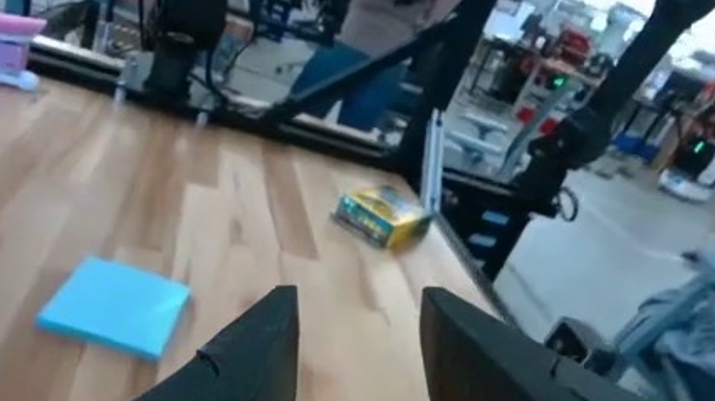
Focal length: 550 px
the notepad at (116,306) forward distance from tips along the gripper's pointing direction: 8.7in
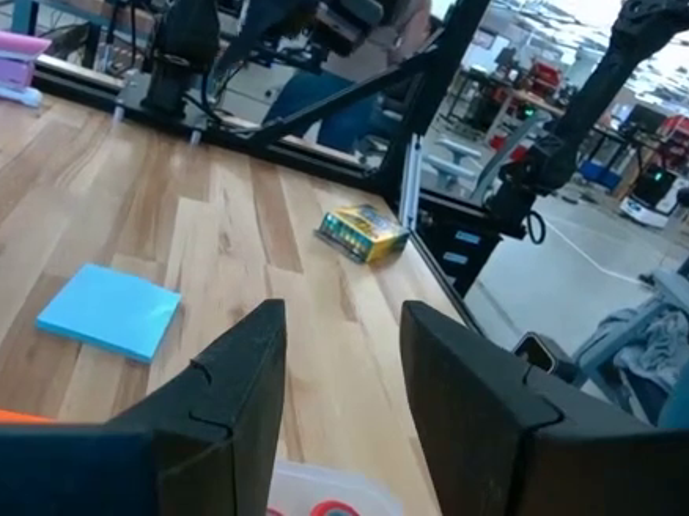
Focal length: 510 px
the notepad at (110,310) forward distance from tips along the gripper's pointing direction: 8.7in
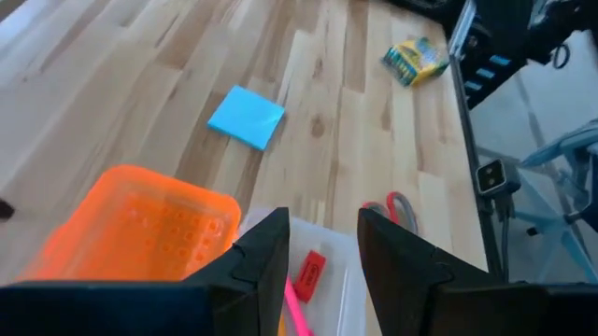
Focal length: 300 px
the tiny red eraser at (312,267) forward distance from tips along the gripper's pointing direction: 6.6in
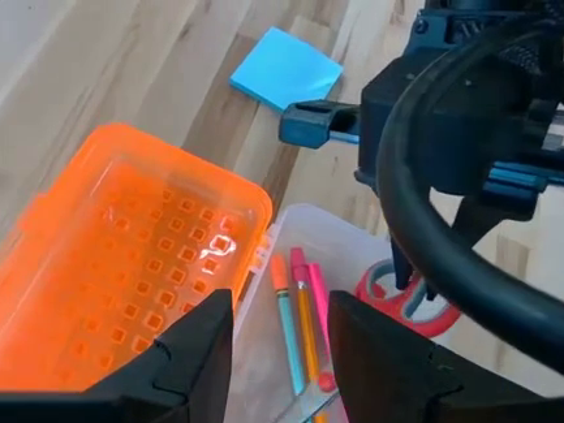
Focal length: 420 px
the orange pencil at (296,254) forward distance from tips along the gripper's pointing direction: 7.5in
